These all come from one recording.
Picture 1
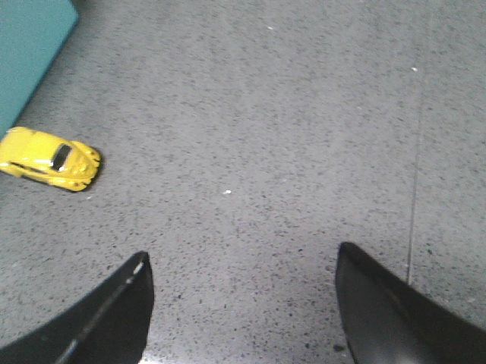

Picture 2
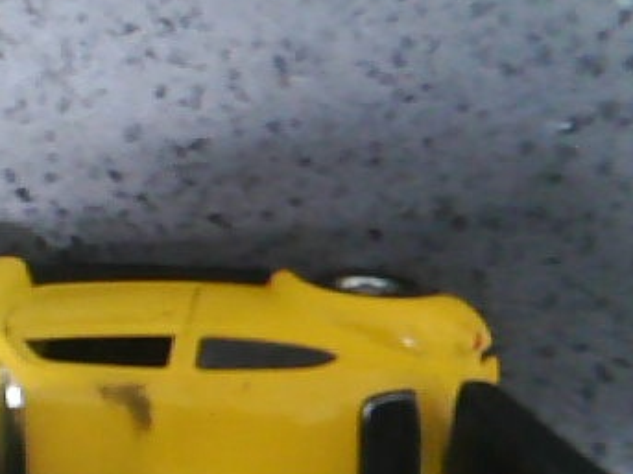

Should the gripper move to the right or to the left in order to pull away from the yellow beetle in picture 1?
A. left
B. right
B
